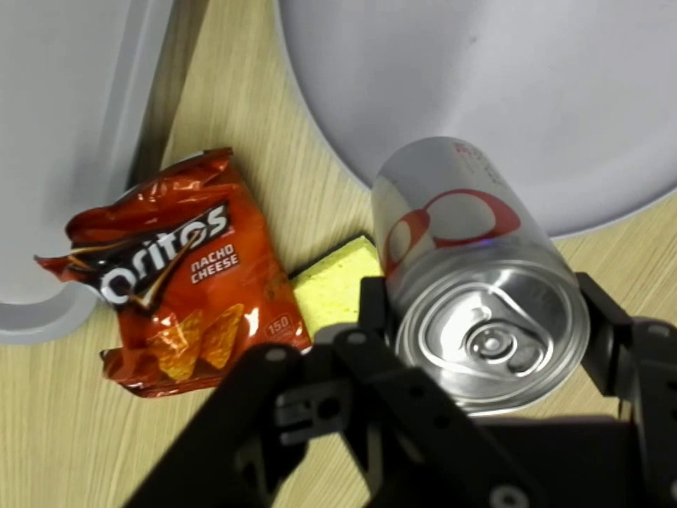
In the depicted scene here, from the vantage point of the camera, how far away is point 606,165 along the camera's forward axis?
28.5cm

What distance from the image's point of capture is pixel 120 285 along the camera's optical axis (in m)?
0.23

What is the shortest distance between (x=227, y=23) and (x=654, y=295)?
12.70 inches

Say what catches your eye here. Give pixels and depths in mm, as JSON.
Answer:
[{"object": "yellow sponge", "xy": [340, 282], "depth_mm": 310}]

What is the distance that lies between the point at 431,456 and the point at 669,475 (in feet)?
0.11

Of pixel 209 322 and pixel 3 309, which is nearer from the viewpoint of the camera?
pixel 209 322

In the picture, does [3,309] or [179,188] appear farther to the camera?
[3,309]

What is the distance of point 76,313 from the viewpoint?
32.1 centimetres

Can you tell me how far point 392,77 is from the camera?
0.26 m

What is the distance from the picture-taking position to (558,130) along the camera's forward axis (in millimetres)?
274

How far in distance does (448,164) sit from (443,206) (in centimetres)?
3.1

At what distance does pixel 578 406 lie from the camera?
41.2cm

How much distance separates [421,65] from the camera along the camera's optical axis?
0.25 meters

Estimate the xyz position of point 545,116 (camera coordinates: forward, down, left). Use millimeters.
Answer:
(269, -75, -112)

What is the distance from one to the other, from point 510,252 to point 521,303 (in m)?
0.01

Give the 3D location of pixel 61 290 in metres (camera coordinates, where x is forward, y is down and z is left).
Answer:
(0.327, 0.022, 0.167)

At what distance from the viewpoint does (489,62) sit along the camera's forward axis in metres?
0.25

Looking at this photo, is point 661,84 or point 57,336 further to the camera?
point 57,336
